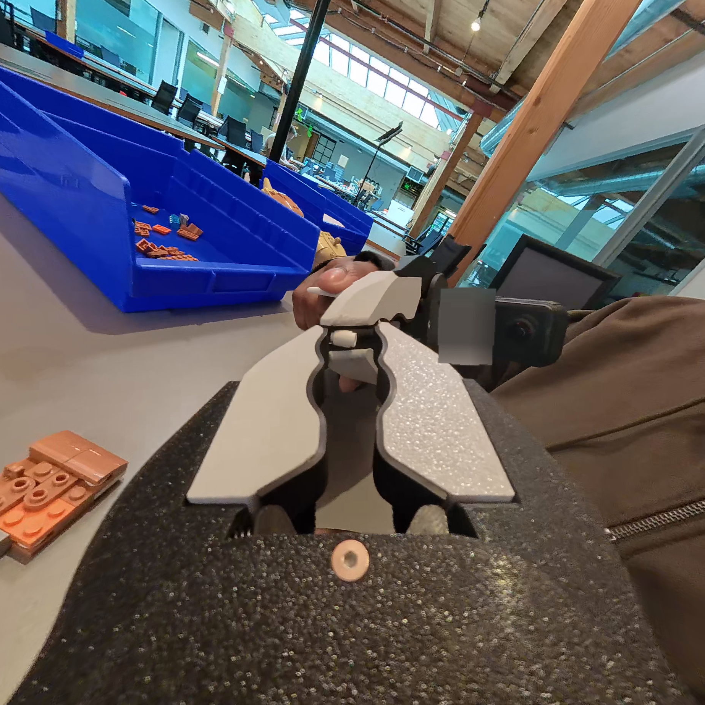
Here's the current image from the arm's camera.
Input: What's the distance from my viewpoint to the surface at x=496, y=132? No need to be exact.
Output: about 15 ft
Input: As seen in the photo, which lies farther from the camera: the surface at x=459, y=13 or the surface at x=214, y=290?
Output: the surface at x=459, y=13
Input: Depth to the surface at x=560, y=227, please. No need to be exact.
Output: about 13 ft
